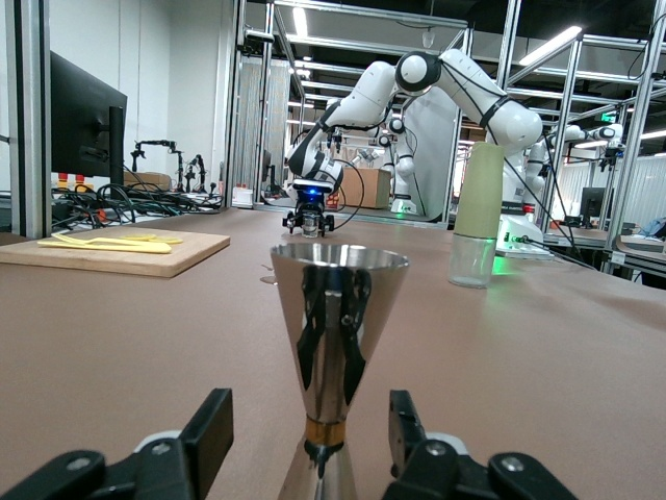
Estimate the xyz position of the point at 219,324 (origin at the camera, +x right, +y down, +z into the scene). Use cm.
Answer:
(-11.2, 6.6, 38.3)

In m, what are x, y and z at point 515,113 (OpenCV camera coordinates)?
(0.466, -0.369, 1.043)

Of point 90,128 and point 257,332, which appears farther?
point 90,128

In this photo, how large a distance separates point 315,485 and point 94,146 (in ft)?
4.783

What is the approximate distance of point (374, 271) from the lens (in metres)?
0.122

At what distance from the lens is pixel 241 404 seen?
25.0 centimetres

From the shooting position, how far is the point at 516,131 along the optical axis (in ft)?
3.426

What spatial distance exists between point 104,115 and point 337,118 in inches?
31.42

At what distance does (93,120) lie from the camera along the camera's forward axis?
1275 millimetres

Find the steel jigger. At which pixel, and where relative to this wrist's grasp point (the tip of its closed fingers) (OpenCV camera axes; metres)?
(324,353), offset (0.006, -0.030, -0.034)

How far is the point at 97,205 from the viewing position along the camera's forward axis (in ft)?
3.549

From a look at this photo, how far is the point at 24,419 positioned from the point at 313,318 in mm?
194

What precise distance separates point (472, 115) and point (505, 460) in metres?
1.152

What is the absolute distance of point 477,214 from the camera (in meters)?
0.647

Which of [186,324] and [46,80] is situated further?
[46,80]

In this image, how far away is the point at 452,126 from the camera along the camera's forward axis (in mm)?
2612

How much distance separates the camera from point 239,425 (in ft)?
0.750

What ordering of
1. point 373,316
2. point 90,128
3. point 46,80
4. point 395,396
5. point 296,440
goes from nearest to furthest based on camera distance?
point 373,316 → point 395,396 → point 296,440 → point 46,80 → point 90,128
